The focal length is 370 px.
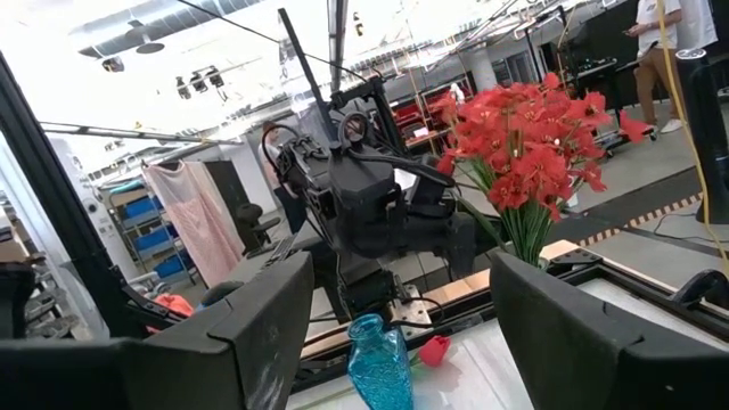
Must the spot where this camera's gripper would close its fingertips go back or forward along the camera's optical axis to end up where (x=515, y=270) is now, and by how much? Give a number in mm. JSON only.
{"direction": "back", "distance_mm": 18}

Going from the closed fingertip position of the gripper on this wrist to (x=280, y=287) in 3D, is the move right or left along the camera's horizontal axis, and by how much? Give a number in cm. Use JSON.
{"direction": "left", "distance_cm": 3.0}

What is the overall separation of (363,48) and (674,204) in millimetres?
3946

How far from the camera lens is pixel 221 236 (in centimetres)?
451.0

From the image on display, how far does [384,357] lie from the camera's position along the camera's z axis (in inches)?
17.07

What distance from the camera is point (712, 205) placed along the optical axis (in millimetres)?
2251

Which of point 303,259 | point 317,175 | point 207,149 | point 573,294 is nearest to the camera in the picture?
point 573,294

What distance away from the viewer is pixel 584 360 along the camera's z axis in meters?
0.066

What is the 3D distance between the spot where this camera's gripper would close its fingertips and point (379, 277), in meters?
0.473

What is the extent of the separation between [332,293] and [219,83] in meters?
4.612

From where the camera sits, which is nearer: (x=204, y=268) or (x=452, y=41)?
(x=204, y=268)

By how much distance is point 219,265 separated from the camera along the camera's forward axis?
14.687ft

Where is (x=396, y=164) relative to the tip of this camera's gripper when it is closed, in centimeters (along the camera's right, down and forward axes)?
(1.7, -6.1, 25.9)

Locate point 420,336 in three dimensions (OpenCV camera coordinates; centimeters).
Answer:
(8.4, 21.1, 59.8)

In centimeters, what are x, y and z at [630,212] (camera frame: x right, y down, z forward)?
(198.3, 4.3, 276.9)

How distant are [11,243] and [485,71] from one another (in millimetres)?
5775

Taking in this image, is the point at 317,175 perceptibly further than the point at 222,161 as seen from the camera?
No

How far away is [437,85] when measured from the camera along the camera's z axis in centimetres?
524.5

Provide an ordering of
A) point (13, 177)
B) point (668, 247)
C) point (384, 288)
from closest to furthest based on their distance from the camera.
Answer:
point (384, 288) < point (668, 247) < point (13, 177)

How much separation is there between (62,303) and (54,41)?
2.423 metres

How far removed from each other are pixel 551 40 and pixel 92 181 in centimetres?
623.7

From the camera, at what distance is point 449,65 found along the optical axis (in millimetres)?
5188

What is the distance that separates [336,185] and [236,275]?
1003 millimetres

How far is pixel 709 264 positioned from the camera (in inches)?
73.27

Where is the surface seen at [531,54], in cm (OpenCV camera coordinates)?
(226.9, -213.5, 511.3)

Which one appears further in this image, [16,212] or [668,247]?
[16,212]

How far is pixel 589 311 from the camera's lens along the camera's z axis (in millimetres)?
69
